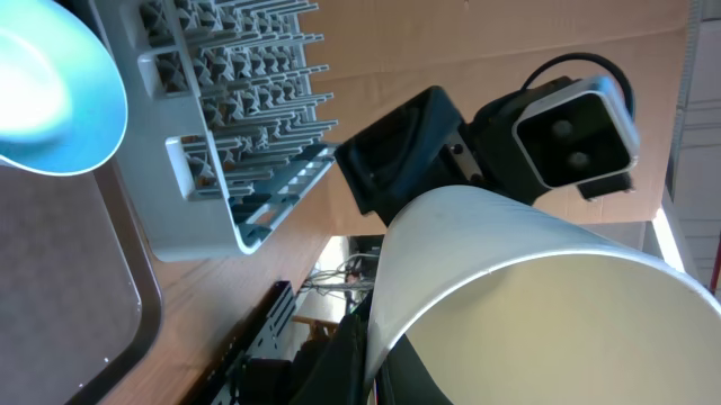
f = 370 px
Comparing the light blue bowl at pixel (x=51, y=91) with the spot at pixel (x=566, y=136), the nearer to the camera is the spot at pixel (x=566, y=136).
The segment joining the light blue bowl at pixel (x=51, y=91) and the spot at pixel (x=522, y=235) has a length of thirty-five centimetres.
Of the spot at pixel (x=126, y=147) and the spot at pixel (x=61, y=236), the camera is closer to the spot at pixel (x=61, y=236).
